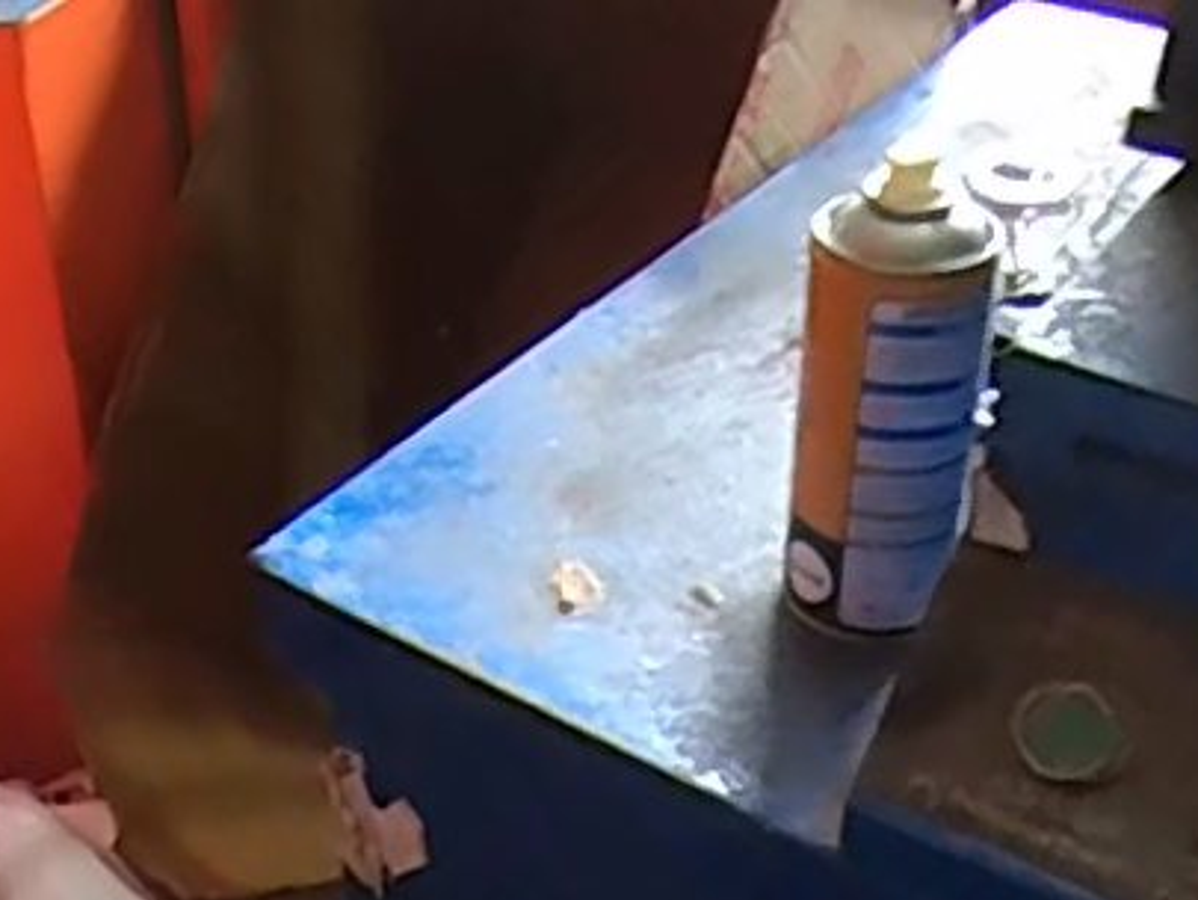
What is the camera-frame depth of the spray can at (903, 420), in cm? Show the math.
Edges: (912, 147), (873, 635)
Actual span across the view ≈ 17.6 cm
Span in the image = √((912 - 873)² + (635 - 147)²) = 490 px
Focal length ≈ 1720 px
Distance = focal length · actual span / span in the image = 1720 · 17.6 / 490 = 61.8 cm
